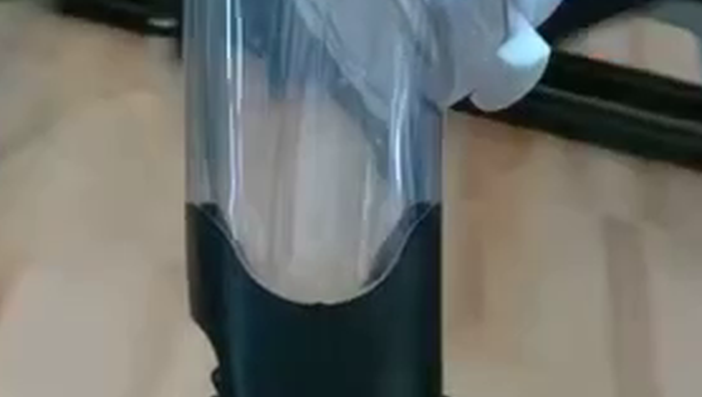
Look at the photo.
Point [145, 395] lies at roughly 40.4 centimeters from the camera.
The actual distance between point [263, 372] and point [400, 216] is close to 2.2 centimeters.
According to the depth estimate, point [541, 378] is 48.6 centimeters from the camera.
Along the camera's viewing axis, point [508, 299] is 52.3 centimeters out.
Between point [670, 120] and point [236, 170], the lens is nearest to point [236, 170].
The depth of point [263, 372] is 8.3 centimeters.
